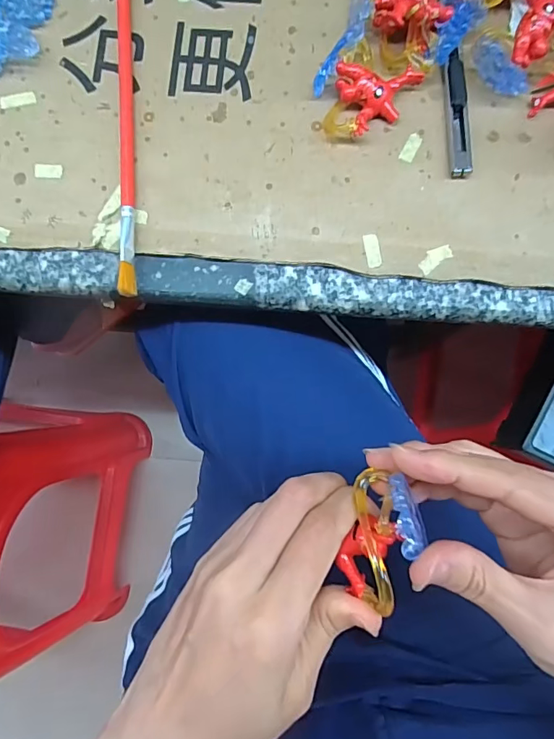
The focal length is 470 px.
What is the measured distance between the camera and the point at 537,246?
0.262 meters

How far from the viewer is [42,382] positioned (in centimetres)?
99.6

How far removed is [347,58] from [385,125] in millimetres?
42

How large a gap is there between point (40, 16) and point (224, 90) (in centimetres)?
12.4

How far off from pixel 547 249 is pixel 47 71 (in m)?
0.310

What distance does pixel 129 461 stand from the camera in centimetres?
89.6

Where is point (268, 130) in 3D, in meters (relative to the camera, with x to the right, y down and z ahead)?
(-0.005, -0.139, 0.276)

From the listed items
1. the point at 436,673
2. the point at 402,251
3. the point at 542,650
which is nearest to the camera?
the point at 542,650

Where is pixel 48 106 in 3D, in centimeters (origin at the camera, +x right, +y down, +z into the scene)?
(-13.6, -15.7, 28.3)

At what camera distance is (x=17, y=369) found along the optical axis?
972 millimetres

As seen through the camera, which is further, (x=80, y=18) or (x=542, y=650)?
(x=80, y=18)

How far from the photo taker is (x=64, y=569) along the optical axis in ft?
3.107

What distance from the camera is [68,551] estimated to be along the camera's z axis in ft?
3.142

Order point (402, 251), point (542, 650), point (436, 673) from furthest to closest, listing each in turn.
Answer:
point (436, 673) > point (402, 251) > point (542, 650)

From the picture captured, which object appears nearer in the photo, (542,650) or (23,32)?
(542,650)

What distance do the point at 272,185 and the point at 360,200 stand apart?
0.050m

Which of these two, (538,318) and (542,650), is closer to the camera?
(542,650)

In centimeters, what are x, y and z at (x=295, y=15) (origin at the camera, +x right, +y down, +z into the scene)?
(1.1, -21.3, 28.6)

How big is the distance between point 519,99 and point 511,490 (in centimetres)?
22.9

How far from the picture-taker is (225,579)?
0.183m

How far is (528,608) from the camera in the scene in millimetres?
179

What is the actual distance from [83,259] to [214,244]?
7.8 centimetres

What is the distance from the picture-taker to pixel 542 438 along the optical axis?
1.596 feet
